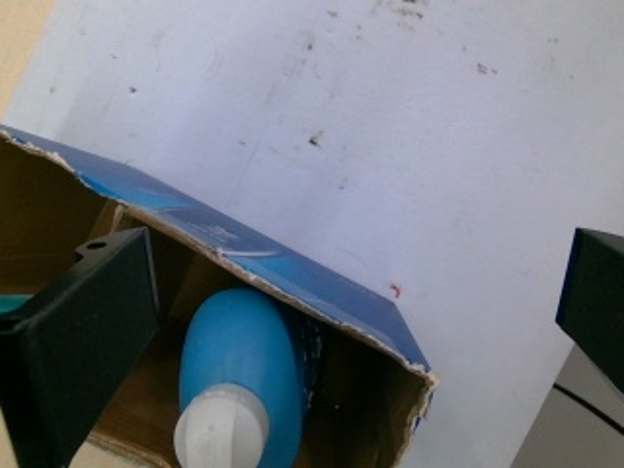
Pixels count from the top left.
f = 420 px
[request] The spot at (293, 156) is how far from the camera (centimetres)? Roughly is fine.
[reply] 34
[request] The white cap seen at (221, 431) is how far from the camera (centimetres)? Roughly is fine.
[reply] 14
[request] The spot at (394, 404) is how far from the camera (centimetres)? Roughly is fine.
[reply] 21
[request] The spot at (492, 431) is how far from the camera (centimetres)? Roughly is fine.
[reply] 33
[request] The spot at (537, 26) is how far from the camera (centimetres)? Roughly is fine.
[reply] 33
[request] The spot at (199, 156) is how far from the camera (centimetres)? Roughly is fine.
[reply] 35
